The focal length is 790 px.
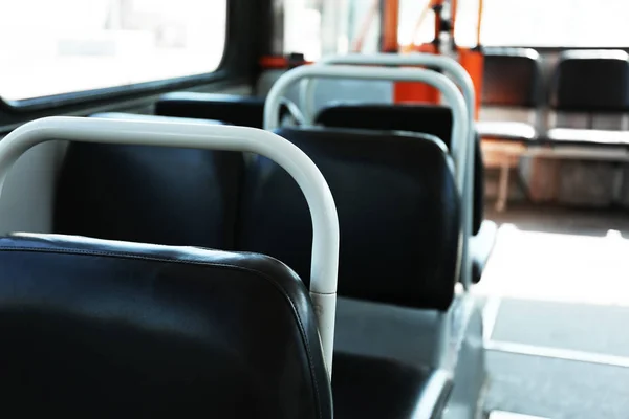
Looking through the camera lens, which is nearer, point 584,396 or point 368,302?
point 368,302

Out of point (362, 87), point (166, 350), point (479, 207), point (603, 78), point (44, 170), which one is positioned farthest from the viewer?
point (603, 78)

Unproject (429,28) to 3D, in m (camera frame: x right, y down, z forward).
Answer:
(0.60, -0.94, 4.09)

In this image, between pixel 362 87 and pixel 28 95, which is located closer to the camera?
pixel 28 95

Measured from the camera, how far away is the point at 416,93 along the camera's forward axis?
3824 mm

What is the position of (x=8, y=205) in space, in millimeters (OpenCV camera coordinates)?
(-700, -8, 1801)

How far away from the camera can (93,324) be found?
0.81m

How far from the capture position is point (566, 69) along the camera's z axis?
193 inches

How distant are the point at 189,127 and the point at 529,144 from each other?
3.98 m

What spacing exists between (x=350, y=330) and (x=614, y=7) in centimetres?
371

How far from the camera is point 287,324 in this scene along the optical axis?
0.79 m

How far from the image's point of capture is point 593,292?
3.35 metres

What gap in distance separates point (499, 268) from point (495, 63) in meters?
1.84

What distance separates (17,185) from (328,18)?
2.41m

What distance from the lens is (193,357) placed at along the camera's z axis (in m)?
0.79

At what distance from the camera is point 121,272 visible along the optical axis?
821 mm

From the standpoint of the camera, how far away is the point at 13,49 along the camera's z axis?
1963mm

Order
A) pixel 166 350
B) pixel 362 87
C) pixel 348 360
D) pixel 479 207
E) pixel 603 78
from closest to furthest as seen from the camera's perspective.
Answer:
pixel 166 350 → pixel 348 360 → pixel 479 207 → pixel 362 87 → pixel 603 78

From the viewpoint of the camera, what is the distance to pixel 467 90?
7.36ft

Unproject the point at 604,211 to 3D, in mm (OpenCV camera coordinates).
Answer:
(1791, 10, 4855)

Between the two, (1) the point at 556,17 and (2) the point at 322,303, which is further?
(1) the point at 556,17

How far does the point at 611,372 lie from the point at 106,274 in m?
2.15

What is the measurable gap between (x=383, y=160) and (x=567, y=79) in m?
3.64
